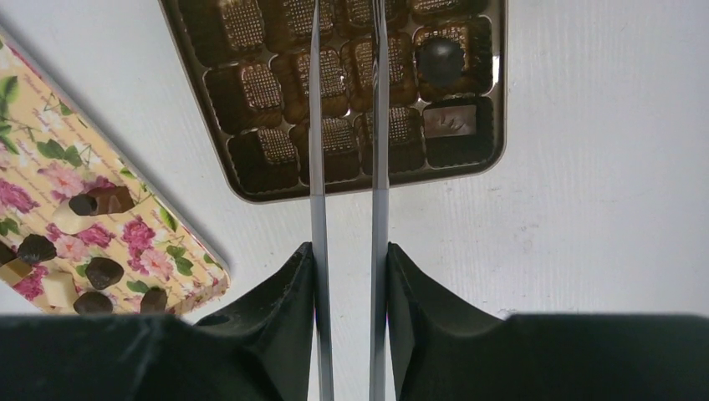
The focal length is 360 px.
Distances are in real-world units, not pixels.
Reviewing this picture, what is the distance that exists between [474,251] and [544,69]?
0.512ft

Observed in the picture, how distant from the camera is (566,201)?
0.294 meters

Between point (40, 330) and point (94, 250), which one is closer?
point (40, 330)

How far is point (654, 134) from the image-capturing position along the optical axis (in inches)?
10.37

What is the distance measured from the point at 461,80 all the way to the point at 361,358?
0.307 meters

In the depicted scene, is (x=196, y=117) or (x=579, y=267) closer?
(x=196, y=117)

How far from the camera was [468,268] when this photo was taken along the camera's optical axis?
33.1cm

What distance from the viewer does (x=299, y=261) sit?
11.5cm

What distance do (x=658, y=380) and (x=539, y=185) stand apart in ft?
0.944

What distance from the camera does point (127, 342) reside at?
0.106 ft

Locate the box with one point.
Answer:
(367,189)

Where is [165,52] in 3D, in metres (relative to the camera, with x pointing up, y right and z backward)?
(0.111, -0.139, -0.263)

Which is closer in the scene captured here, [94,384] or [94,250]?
[94,384]

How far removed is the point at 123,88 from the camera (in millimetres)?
278

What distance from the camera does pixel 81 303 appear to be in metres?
0.356

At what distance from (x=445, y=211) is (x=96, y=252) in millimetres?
333

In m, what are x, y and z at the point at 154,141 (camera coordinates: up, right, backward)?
(0.051, -0.166, -0.296)

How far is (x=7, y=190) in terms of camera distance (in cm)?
32.3
